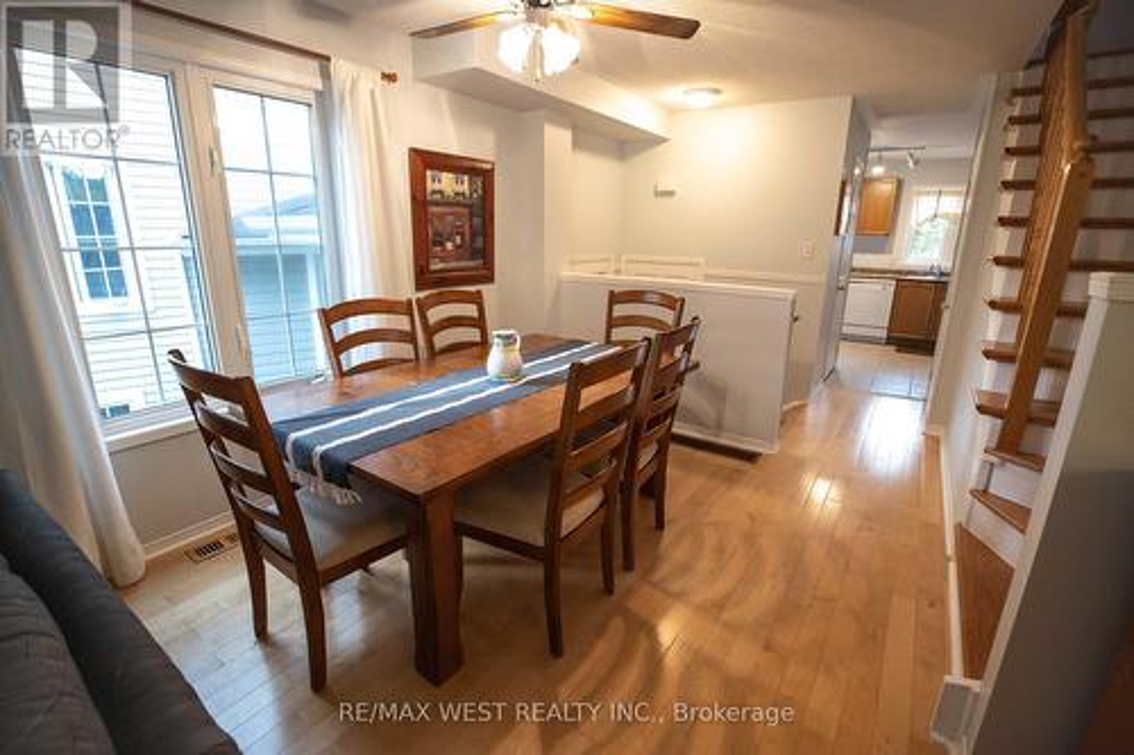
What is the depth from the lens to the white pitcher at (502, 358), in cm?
205.5
